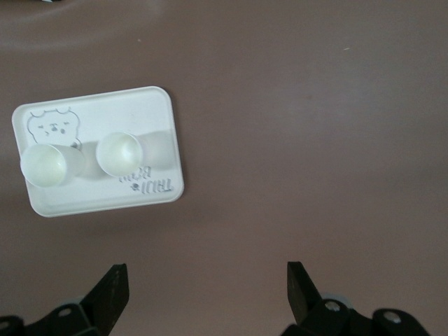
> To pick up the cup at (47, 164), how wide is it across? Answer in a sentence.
The cup at (47, 164) measures 0.068 m across.
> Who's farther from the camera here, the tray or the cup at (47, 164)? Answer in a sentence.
Seen from the camera, of the tray and the cup at (47, 164) the further one is the tray.
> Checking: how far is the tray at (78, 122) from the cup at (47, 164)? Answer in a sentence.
The tray at (78, 122) and the cup at (47, 164) are 0.112 m apart.
